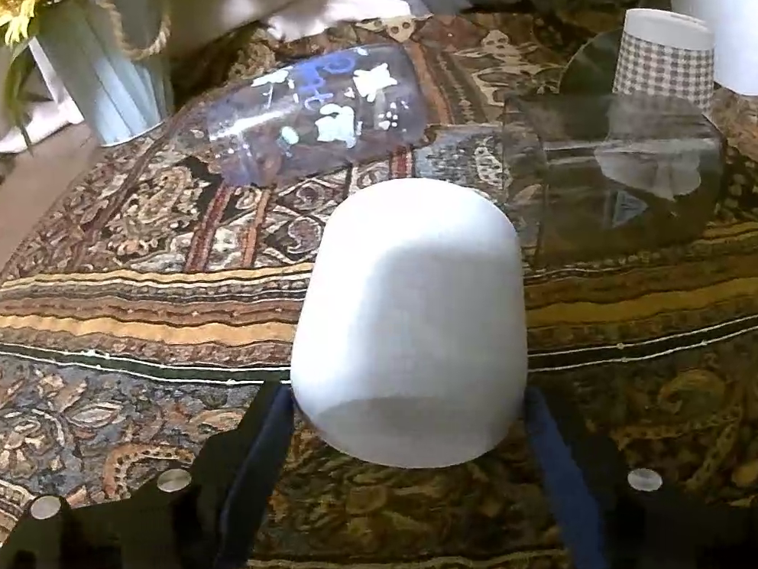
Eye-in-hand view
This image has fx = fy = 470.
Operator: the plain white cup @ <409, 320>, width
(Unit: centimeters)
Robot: Probably around 5.9 centimeters.
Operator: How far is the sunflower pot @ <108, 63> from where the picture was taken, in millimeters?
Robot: The depth is 341 millimeters.
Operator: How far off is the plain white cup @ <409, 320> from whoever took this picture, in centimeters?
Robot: The depth is 10.7 centimeters.
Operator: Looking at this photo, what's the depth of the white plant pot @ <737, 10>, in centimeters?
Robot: That's 28.4 centimeters.
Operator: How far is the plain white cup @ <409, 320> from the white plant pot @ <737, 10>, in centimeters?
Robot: It comes to 40.9 centimeters.
